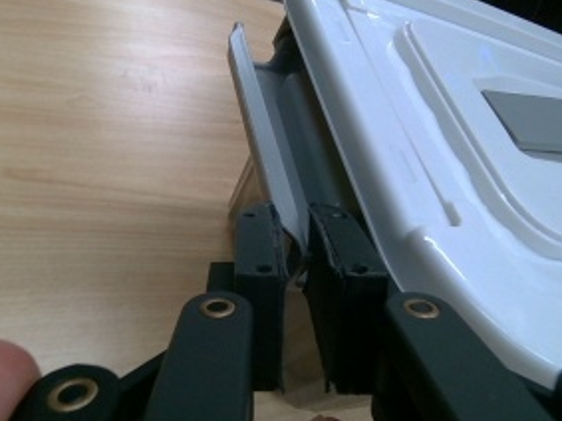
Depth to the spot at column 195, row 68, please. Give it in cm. 32 centimeters
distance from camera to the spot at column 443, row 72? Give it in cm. 15 centimeters
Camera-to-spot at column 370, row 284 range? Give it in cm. 7 centimeters
